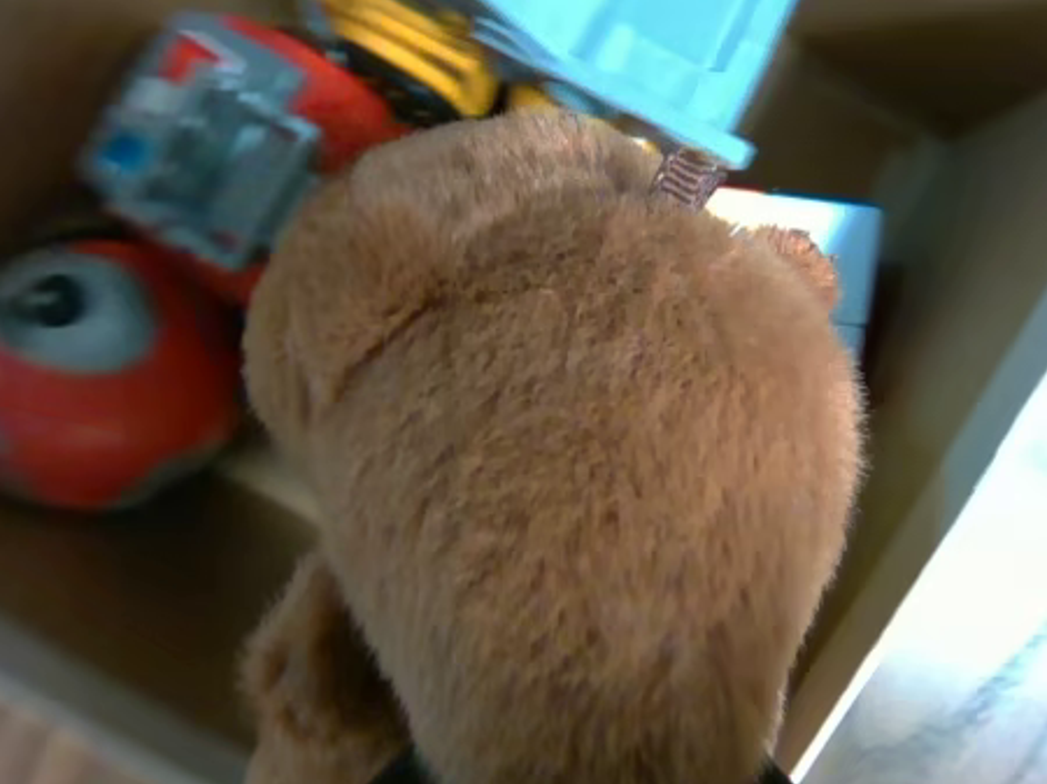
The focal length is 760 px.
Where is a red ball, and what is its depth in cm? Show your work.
Location: (84, 382)
Edges: (16, 262), (150, 494)
Apparent span = sqrt((150 - 16)^2 + (494 - 262)^2) = 268 px
Real span ≈ 5.4 cm
Depth = focal length * real span / apparent span = 760 * 5.4 / 268 = 15.3 cm
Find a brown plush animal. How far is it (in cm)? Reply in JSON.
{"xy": [554, 387], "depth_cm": 7.1}
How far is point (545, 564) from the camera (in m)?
0.07
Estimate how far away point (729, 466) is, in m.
0.07
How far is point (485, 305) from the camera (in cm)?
7.5
